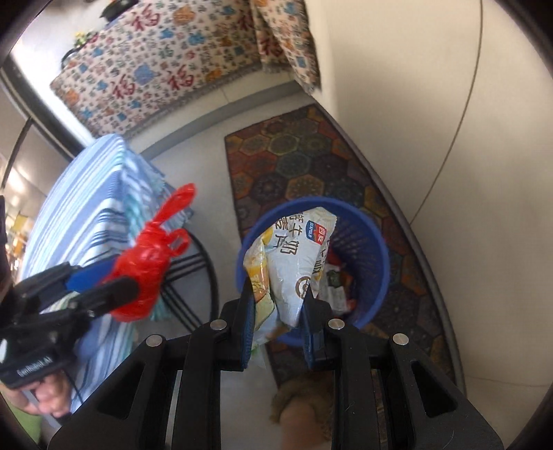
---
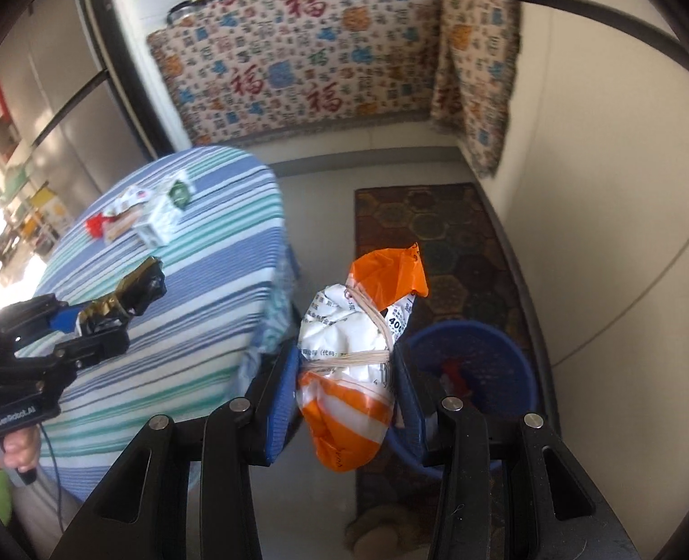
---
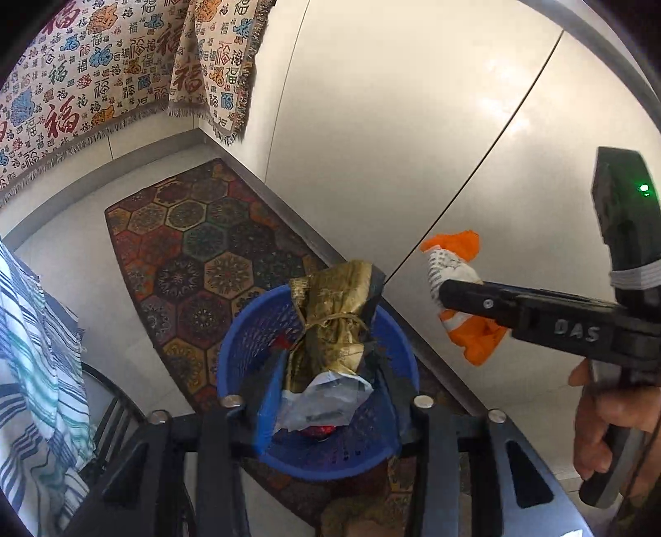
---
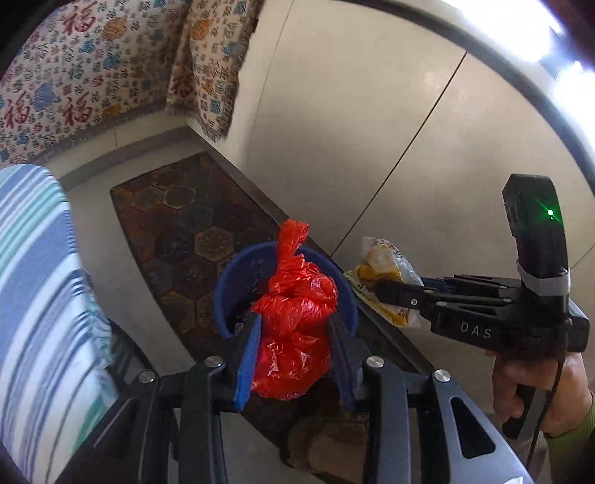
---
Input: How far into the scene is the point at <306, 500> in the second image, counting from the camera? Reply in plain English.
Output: The point at <306, 500> in the second image sits about 514 mm away.
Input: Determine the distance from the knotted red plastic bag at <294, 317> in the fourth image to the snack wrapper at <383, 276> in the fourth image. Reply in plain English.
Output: Roughly 103 mm in a straight line.
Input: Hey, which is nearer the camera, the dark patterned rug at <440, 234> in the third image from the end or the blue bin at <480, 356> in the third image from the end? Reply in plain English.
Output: The blue bin, by the look of it.
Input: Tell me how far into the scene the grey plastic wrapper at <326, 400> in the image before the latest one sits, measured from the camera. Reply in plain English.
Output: 96 mm, roughly.
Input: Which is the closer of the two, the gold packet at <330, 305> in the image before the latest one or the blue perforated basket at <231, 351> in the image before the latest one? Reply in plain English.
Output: Looks like the gold packet.
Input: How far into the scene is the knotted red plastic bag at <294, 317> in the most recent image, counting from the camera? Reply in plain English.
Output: 110 mm.
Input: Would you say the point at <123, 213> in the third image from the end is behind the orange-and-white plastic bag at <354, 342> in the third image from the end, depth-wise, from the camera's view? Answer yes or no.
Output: yes
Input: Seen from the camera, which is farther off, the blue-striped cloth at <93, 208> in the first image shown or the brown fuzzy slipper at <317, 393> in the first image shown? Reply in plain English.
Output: The brown fuzzy slipper is deeper.
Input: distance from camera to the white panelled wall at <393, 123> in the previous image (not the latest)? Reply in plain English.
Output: Depth: 326 mm.
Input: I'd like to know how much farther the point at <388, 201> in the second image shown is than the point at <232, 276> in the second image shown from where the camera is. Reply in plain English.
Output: 700 mm farther.
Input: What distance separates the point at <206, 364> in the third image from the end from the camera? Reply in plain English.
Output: It's about 221 mm away.
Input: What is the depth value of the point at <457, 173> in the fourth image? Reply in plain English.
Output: 319 mm, roughly.
